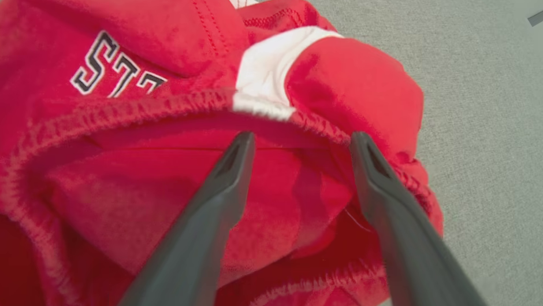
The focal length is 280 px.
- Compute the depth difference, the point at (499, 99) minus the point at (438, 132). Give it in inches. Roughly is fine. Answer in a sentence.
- Depth-wise, the point at (499, 99) exceeds the point at (438, 132) by 2 inches.
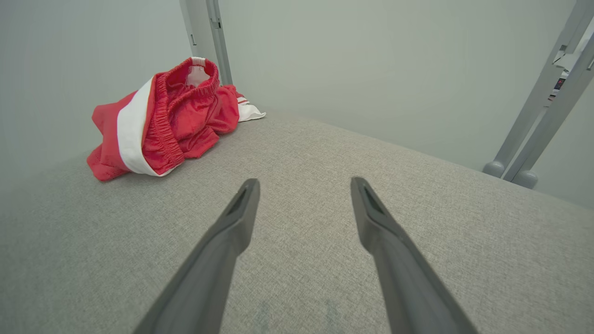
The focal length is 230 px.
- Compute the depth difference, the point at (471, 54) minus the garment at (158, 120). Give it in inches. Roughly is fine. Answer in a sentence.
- Depth-wise, the point at (471, 54) exceeds the garment at (158, 120) by 8 inches.
